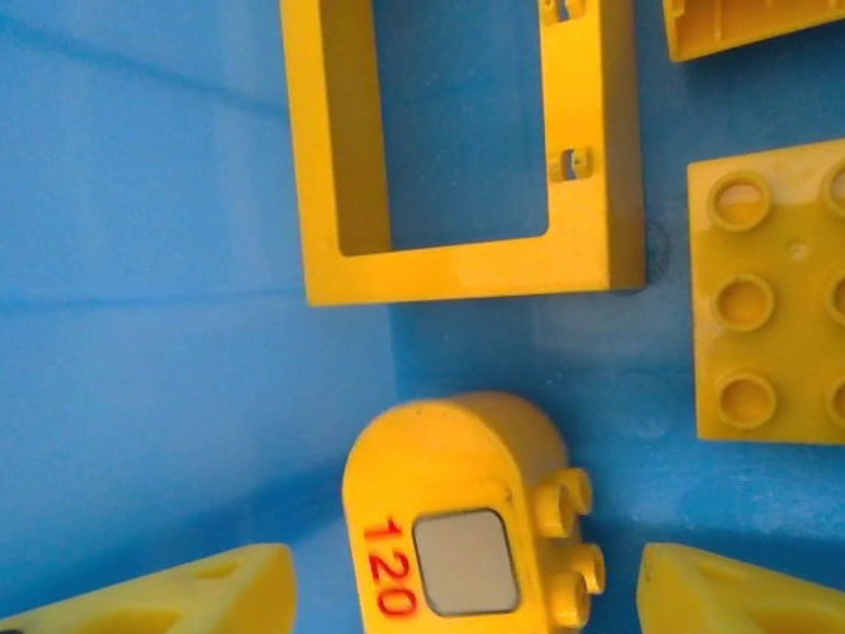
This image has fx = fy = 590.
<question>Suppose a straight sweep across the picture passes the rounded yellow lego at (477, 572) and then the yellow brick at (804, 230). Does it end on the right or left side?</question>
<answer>right</answer>
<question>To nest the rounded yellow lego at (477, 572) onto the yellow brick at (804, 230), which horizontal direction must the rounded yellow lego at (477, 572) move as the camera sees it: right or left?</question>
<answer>right</answer>
